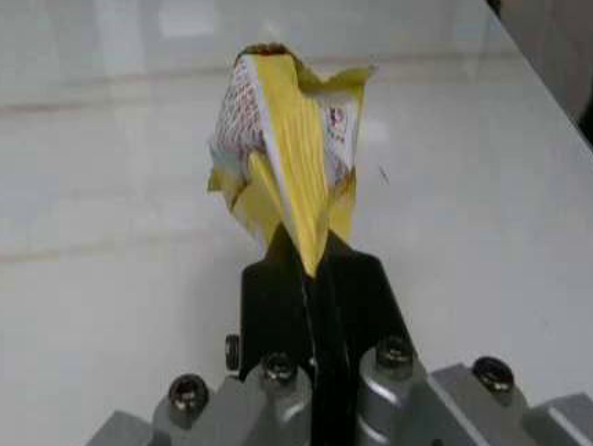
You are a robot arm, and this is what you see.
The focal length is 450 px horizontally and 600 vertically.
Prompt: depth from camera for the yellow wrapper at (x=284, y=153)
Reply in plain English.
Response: Estimated at 126 millimetres.

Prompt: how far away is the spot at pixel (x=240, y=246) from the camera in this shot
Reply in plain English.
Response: 188 millimetres, roughly.

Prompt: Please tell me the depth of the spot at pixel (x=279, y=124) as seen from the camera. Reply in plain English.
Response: Somewhere near 128 millimetres.

